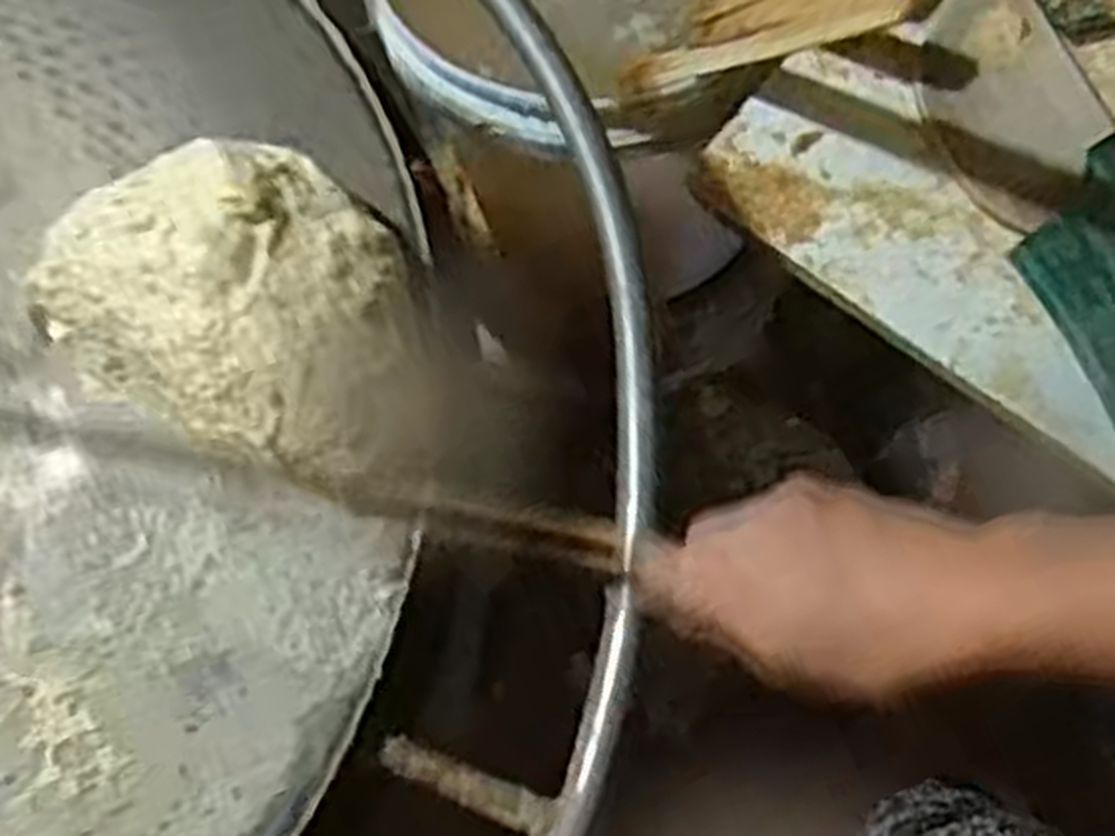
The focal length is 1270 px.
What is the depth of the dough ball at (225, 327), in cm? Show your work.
Edge pixels: (29, 305), (429, 307)
Actual span ≈ 15.3 cm
Span in pixels = √((429 - 29)² + (307 - 305)²) = 400 px
Distance = focal length × actual span / span in pixels = 1270 × 15.3 / 400 = 48.6 cm
